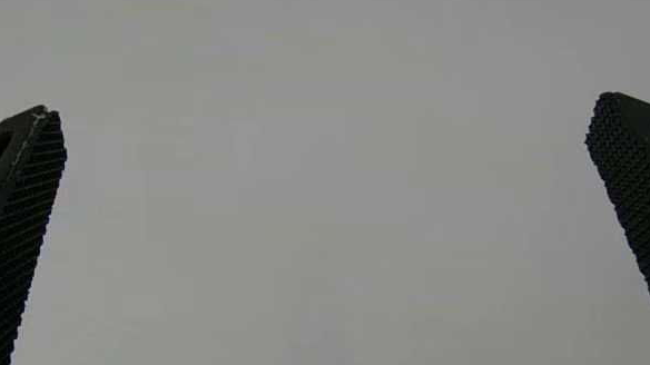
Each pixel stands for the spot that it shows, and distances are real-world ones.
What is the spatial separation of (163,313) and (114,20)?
0.22 meters

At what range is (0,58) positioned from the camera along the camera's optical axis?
0.41m

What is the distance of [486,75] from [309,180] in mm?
123

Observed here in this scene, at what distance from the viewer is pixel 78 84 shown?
38.9cm

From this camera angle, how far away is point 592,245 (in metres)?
0.31

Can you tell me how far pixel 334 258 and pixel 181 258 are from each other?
6.4 cm

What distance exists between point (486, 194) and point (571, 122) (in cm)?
6.9

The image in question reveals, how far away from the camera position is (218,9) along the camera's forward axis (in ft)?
1.46

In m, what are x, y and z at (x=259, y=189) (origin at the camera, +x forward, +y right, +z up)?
(0.333, -0.031, -0.003)

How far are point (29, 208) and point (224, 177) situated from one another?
0.774 ft

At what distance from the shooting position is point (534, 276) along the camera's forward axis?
30.1 cm

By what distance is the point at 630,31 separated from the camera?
0.42m

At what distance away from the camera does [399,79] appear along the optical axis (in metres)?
0.39

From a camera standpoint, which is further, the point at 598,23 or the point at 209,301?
the point at 598,23

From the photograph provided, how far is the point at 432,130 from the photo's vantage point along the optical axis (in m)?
0.36

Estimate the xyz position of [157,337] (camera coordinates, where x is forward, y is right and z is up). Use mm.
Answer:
(279, -65, -60)

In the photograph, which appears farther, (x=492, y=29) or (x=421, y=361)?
(x=492, y=29)

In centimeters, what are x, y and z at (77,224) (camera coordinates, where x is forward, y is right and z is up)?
(32.0, -11.2, -1.9)

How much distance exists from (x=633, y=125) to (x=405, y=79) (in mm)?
281

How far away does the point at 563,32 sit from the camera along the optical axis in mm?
423
